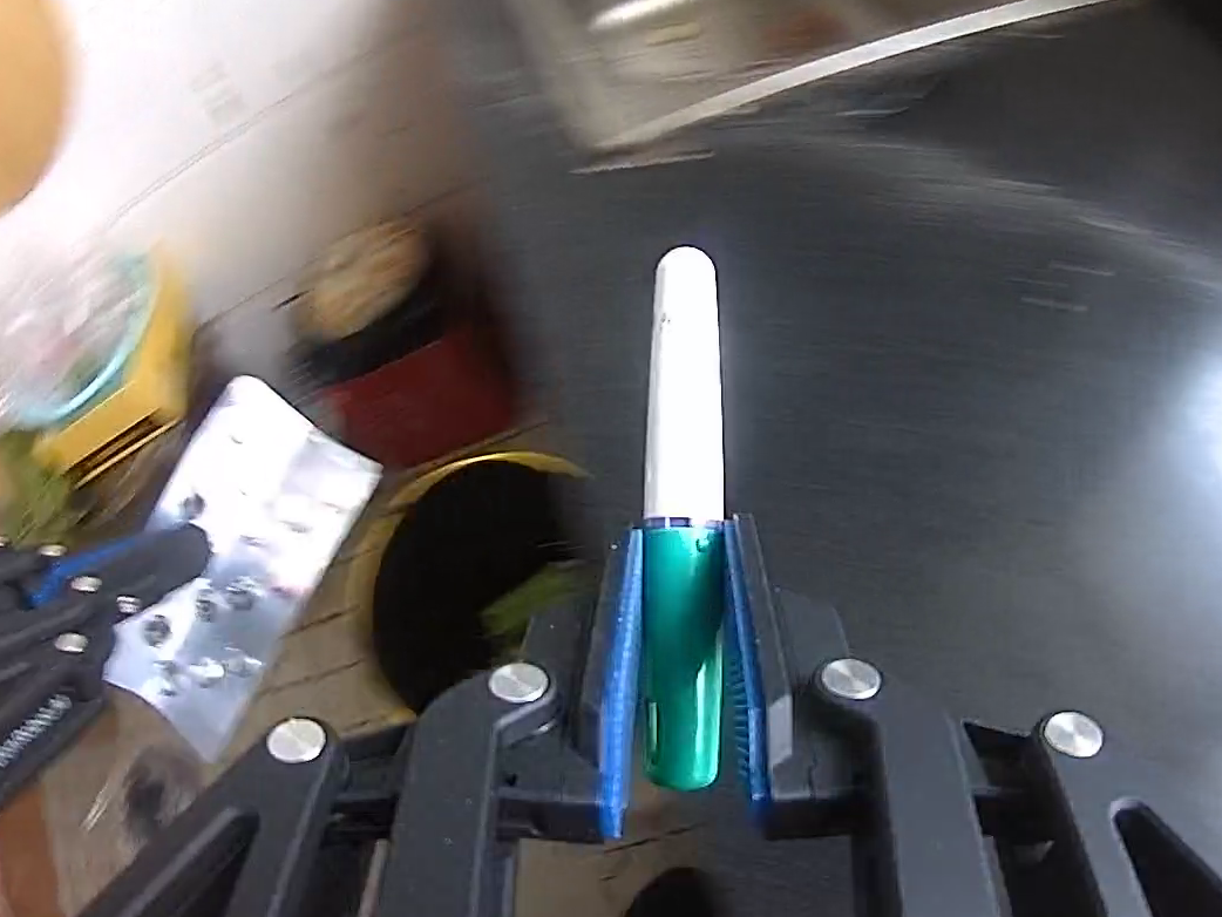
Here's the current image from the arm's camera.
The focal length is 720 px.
* **required jaw opening for the white-and-green plastic pen-shaped stick seen at (685, 421) (mm):** 13
* **the white-and-green plastic pen-shaped stick seen at (685, 421) range from camera (mm):** 124
